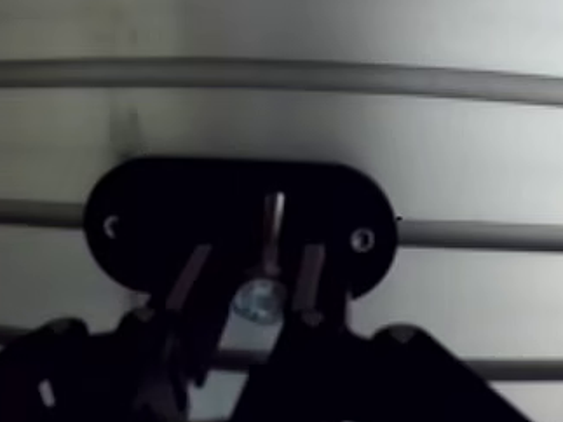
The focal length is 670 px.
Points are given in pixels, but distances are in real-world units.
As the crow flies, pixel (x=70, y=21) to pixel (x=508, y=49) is 5.7 inches.
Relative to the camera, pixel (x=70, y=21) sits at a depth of 8.4 inches.
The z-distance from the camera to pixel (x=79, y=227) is 9.2 inches.
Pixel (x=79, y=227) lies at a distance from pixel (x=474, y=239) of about 5.5 inches.
